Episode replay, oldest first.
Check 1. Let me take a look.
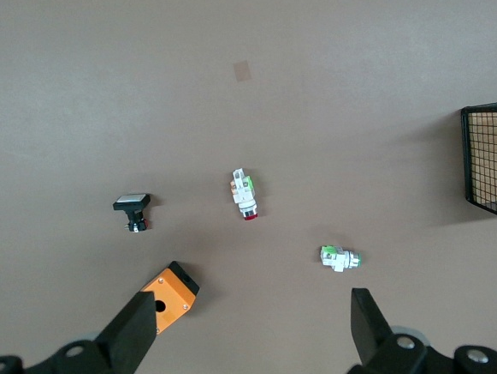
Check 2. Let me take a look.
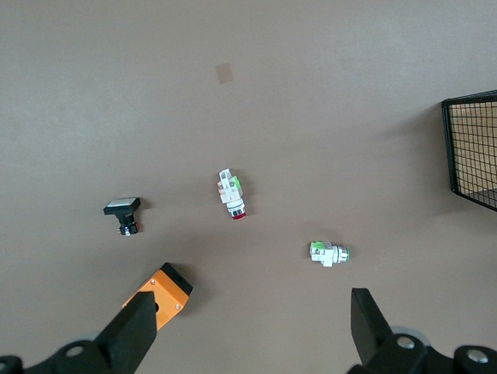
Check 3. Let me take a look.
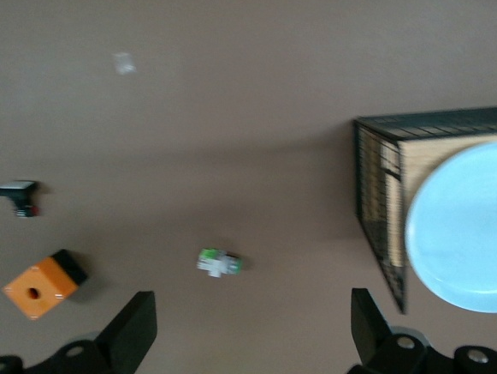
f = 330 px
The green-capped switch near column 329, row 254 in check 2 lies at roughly 54.8 centimeters from the camera.
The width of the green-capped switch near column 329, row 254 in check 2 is 4.1 centimeters.
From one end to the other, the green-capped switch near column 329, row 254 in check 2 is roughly 6.8 centimeters.
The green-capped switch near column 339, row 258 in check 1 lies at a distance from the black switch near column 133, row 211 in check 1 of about 34.7 centimeters.
